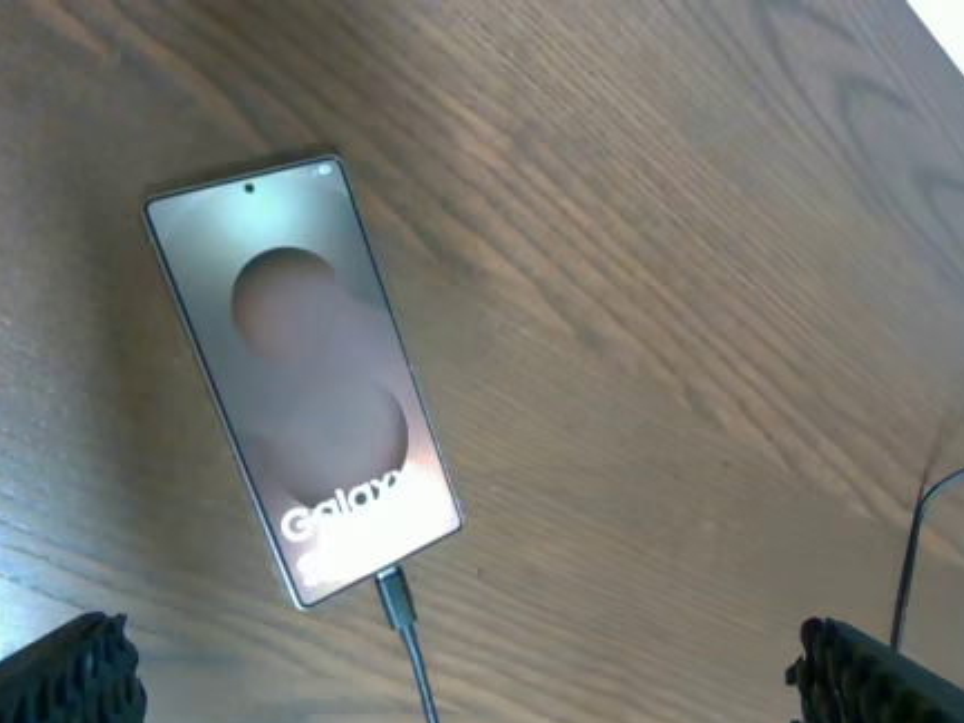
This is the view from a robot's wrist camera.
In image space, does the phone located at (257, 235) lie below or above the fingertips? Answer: Above.
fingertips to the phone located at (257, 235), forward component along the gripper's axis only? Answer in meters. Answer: 0.196 meters.
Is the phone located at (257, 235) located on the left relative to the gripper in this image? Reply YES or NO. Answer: YES.
